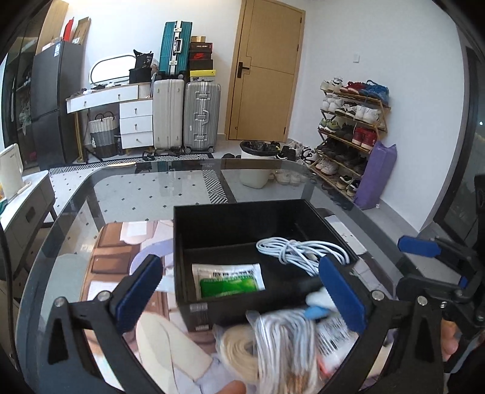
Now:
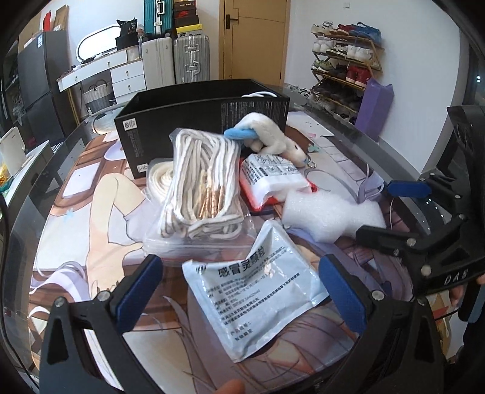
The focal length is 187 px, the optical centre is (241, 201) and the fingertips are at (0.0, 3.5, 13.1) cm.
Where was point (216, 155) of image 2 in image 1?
[299, 339]
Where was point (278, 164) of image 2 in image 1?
[340, 328]
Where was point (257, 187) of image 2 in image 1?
[328, 359]
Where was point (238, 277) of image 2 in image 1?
out of view
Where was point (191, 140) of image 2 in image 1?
[278, 328]
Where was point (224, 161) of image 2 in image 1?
[307, 345]
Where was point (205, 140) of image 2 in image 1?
[287, 324]
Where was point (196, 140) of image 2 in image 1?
[282, 326]
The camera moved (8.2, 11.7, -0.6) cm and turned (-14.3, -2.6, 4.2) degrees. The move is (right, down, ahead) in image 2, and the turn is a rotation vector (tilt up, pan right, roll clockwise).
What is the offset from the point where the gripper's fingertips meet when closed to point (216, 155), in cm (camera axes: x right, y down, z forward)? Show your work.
In image 1: (299, 339)
Lens distortion: too large to triangulate
Depth: about 14.2 cm
Right of the camera = (x - centre x) * depth / focal length = (216 - 241) * 14.2 / 187 = -1.9 cm
Down from the camera = (y - centre y) * depth / focal length = (155 - 201) * 14.2 / 187 = -3.5 cm
From the fingertips = (right, down, depth) - fingertips = (-1.9, -3.5, 14.2) - (0.0, 3.5, 13.1) = (-1.9, -7.0, 1.1) cm
If I closed now, would that point be between the fingertips? no
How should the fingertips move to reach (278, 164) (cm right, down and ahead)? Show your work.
In image 1: (340, 328)
Lens distortion: too large to triangulate
Depth: about 16.4 cm
Right of the camera: about 3.3 cm
Down from the camera: about -3.4 cm
From the fingertips = (right, down, depth) - fingertips = (3.3, -3.4, 16.4) - (0.0, 3.5, 13.1) = (3.3, -6.9, 3.3) cm
If I closed now, would that point be between the fingertips? no
